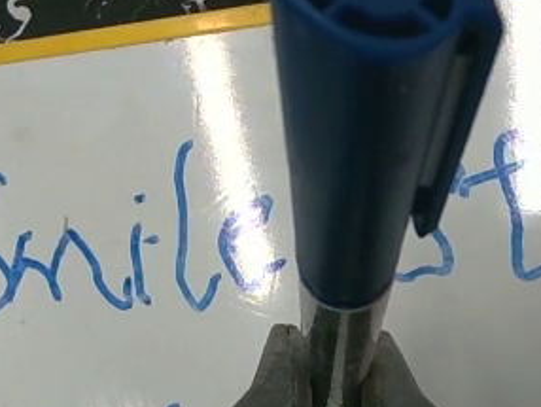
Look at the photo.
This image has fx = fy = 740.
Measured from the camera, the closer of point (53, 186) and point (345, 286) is point (345, 286).
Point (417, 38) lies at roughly 4.9 cm from the camera.
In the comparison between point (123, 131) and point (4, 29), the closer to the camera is point (123, 131).
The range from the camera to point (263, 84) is 20.6 cm.
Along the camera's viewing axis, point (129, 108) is 21.7 cm out.
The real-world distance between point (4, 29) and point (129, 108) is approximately 37.0 cm.
